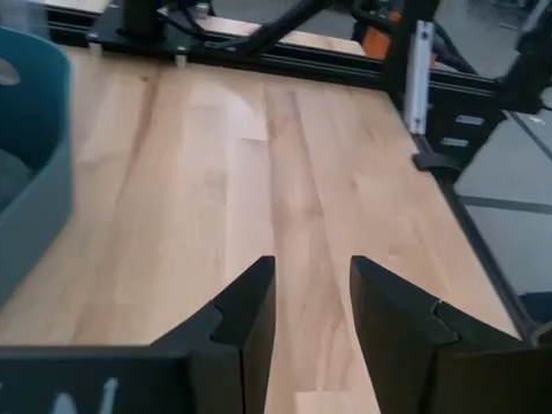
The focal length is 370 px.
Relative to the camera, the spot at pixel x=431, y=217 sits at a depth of 0.386 m.
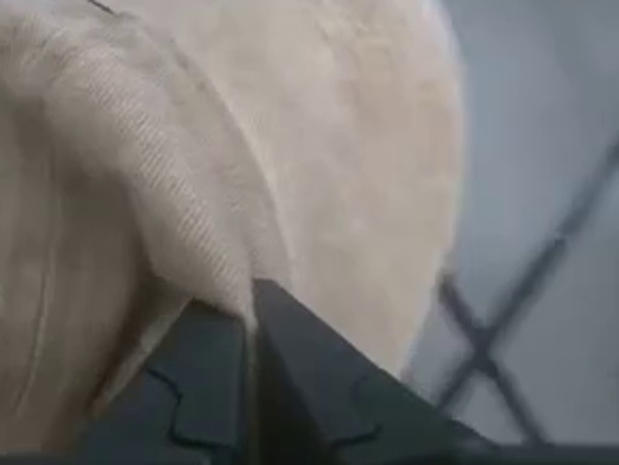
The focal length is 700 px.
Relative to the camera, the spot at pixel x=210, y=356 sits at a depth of 0.078 m.
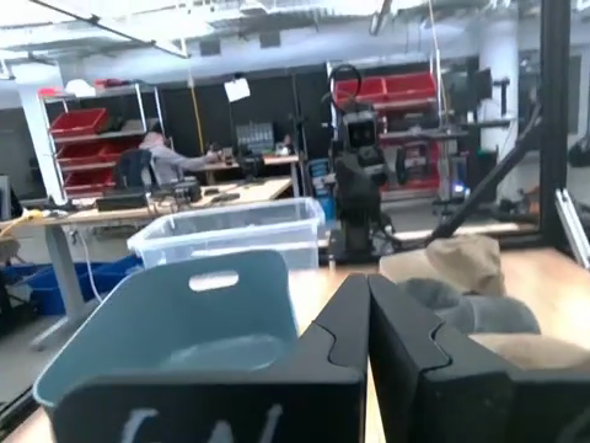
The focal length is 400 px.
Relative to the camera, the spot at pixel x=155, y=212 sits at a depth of 2.113 m.
